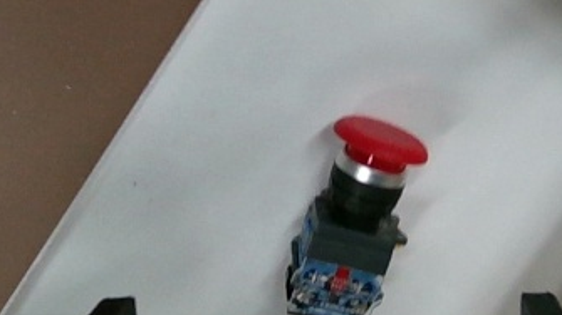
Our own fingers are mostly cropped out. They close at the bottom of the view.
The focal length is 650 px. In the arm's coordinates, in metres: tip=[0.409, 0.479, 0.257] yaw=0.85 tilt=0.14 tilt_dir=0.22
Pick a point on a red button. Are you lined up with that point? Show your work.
Red button: at (364, 211)
Where the gripper would land: (313, 160)
Error right in the image ~ 0.018 m
Error up in the image ~ -0.015 m
Image right, in the arm's axes = (cos(yaw), sin(yaw)) = (cos(0.85), sin(0.85)) = (0.660, 0.751)
Image up, in the arm's axes = (-sin(yaw), cos(yaw)) = (-0.751, 0.660)
Move = error right * image right + error up * image up = 0.018 * (0.660, 0.751) + (-0.015) * (-0.751, 0.660) = (0.023, 0.004) m
New position = tip + move = (0.409, 0.479) + (0.023, 0.004) = (0.432, 0.483) m
Distance to move = sqrt(0.023**2 + 0.004**2) = 0.023 m
Lined up (within 0.02 m)? 0.023 >= 0.02, so no
